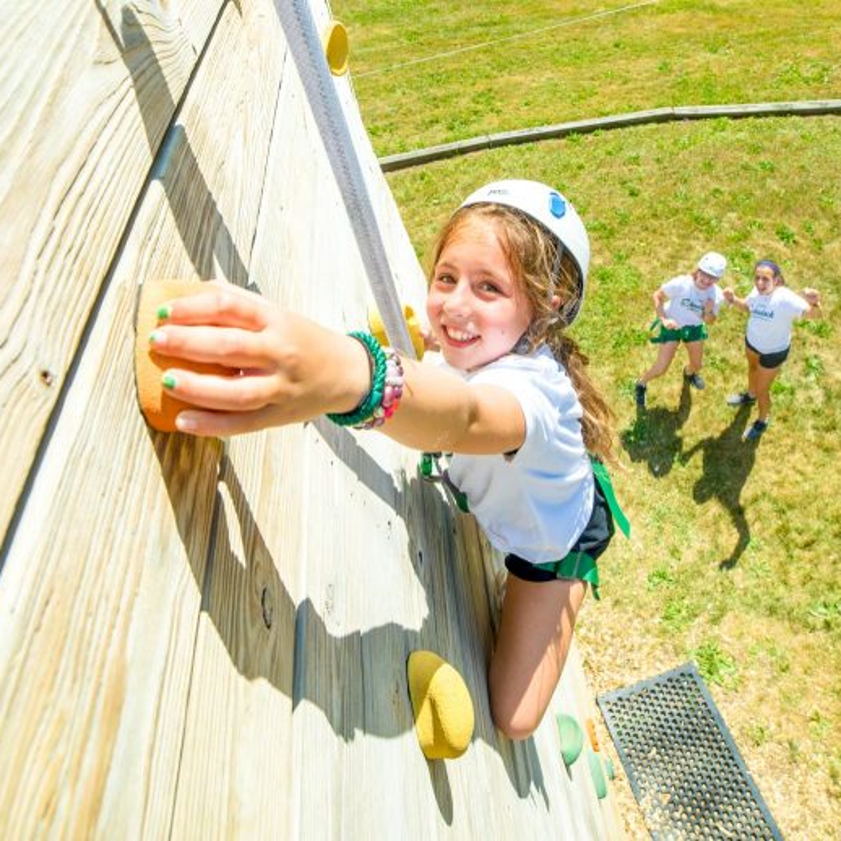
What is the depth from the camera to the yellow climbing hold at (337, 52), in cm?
204.5
